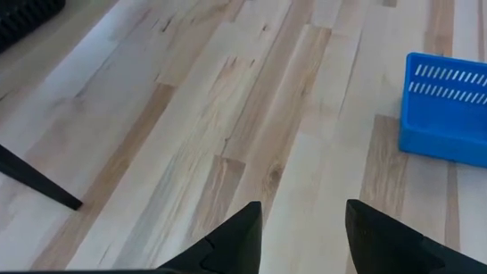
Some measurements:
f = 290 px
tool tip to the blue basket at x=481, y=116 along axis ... 266mm
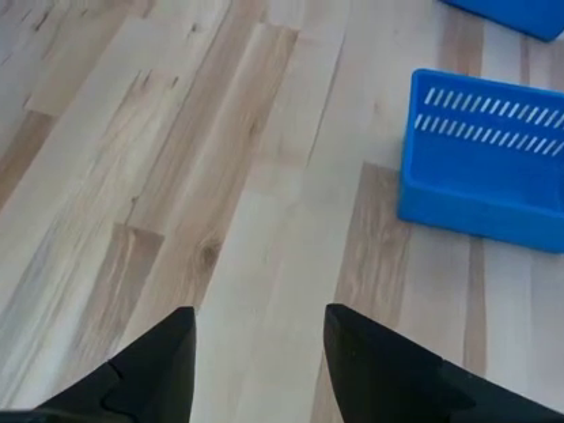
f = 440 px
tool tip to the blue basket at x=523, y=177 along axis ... 264mm
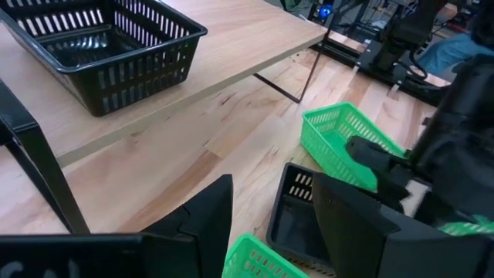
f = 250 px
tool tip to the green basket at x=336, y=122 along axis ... 345mm
